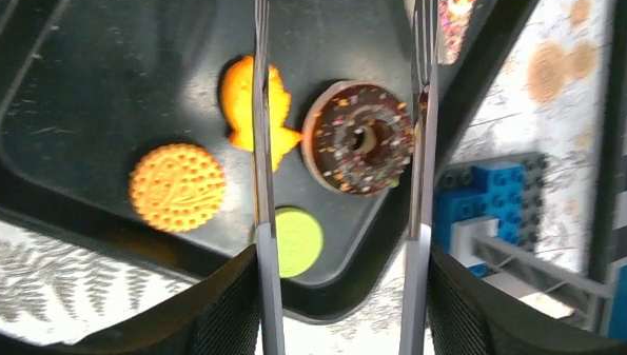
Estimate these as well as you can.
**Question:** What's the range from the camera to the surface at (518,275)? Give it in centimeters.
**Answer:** 26.6 centimeters

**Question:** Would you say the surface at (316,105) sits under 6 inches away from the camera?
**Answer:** no

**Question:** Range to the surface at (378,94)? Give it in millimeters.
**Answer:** 259 millimeters

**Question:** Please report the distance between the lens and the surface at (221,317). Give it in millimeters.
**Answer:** 92 millimeters

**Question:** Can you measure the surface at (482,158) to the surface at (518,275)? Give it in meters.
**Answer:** 0.102 meters

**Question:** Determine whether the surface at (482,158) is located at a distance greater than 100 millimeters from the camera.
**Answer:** yes

